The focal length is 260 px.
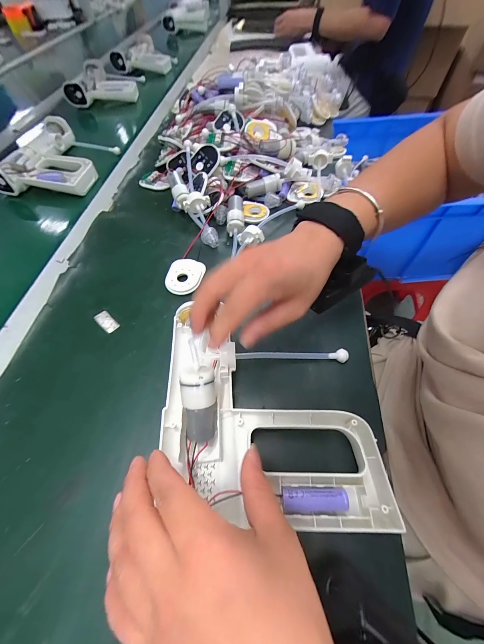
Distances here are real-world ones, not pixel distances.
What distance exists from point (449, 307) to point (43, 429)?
372mm

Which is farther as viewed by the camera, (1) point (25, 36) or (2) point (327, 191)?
(1) point (25, 36)

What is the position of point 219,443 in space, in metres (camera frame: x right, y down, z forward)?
(-0.021, 0.114, 0.239)

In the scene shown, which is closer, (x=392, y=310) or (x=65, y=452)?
(x=65, y=452)

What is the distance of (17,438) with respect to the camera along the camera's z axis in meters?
0.25

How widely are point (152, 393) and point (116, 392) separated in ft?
0.13

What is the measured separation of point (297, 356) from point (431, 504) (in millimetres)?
195

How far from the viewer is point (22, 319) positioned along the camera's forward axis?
0.32 metres

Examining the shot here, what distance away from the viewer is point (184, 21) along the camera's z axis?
1038 millimetres

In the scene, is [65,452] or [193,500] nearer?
[193,500]

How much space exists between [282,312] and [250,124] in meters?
0.44

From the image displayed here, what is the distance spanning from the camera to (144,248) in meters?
0.38

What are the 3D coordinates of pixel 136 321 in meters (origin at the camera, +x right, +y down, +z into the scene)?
(-0.132, 0.000, 0.322)

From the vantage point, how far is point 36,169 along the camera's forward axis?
47.8 cm

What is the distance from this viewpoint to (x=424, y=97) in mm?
1466

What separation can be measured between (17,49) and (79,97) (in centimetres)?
103.0

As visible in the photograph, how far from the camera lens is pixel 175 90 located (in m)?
0.71

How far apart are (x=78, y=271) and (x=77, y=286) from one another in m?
0.03

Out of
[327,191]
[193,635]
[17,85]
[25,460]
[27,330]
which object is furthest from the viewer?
[17,85]

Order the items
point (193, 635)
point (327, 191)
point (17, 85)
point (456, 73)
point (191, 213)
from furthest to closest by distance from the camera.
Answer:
point (456, 73) → point (17, 85) → point (327, 191) → point (191, 213) → point (193, 635)

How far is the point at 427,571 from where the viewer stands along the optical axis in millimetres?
269

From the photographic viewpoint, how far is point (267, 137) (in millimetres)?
461

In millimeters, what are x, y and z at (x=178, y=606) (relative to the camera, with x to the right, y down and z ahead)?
(-26, 117, 106)
